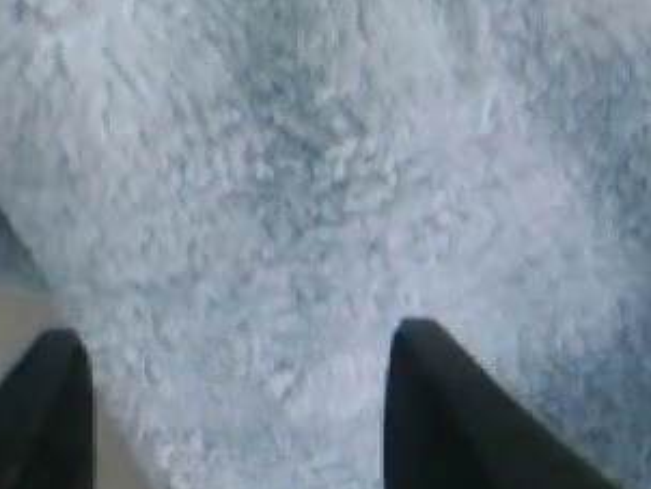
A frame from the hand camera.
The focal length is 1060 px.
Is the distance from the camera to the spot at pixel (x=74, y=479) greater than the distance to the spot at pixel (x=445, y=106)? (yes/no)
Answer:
no
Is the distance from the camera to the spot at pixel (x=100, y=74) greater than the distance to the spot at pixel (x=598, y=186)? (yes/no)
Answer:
no
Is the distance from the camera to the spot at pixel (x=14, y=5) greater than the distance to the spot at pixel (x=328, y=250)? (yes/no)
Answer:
no
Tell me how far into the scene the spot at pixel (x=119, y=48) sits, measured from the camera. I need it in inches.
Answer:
Around 5.4 in.
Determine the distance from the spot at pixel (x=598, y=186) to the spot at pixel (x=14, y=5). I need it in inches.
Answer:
Somewhere around 3.4 in.
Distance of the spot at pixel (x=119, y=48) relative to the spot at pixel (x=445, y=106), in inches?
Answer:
Roughly 1.8 in.
